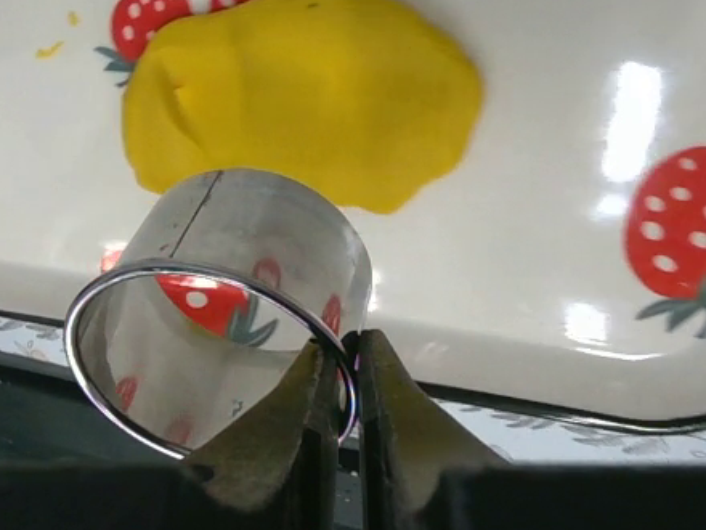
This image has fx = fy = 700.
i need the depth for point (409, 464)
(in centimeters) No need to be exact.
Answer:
8
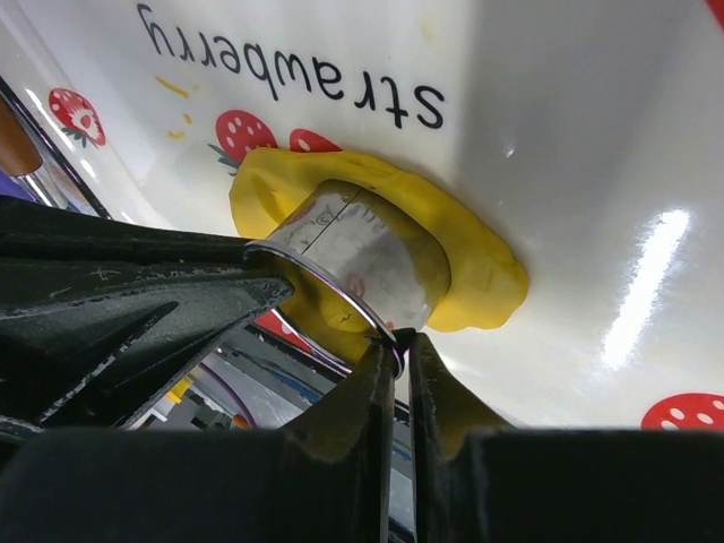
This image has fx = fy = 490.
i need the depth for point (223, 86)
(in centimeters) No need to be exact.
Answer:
16
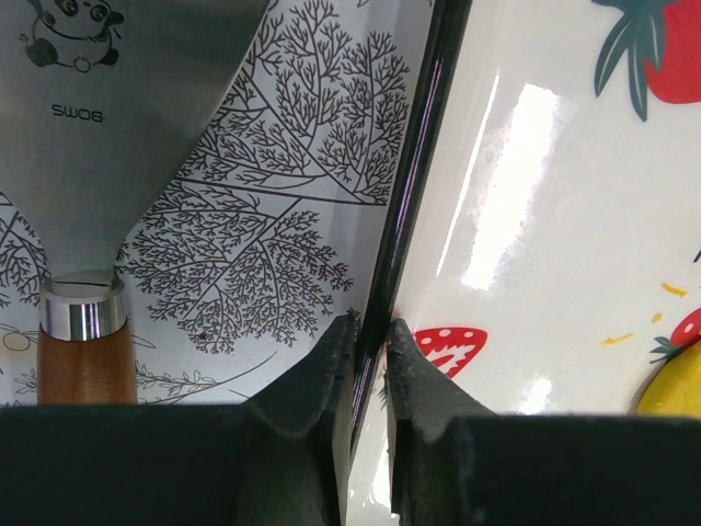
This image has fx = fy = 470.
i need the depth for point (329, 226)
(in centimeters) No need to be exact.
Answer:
14
